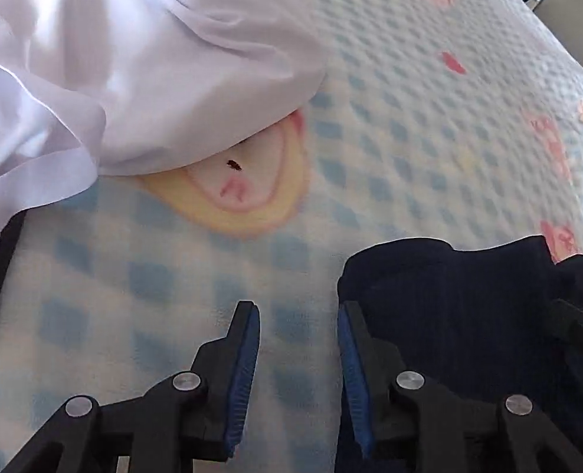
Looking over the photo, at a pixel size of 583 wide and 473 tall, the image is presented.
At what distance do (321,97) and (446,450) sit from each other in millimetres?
201

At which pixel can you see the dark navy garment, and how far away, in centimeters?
(459,329), 16.0 centimeters

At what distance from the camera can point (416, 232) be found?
19.8cm

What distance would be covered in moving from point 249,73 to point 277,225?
0.069 m

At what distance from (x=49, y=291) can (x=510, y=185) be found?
34.2cm

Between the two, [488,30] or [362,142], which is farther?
[488,30]

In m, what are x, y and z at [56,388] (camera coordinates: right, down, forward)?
(-0.069, 0.046, 0.085)

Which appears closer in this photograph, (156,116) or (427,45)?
(156,116)

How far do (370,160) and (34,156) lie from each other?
0.568 ft

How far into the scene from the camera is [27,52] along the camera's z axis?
3.31 inches

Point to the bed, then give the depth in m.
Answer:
[423,76], 0.302 m

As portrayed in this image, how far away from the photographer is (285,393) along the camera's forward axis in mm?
126

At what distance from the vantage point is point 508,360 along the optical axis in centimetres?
16.1

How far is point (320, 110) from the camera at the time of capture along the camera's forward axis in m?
0.206

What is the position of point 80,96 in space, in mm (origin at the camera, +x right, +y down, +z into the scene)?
(-68, -44, 96)

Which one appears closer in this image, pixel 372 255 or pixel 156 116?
pixel 156 116

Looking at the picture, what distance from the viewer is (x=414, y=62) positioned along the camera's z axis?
30.6 centimetres

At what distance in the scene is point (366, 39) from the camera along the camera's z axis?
0.283m

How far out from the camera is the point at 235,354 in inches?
3.68
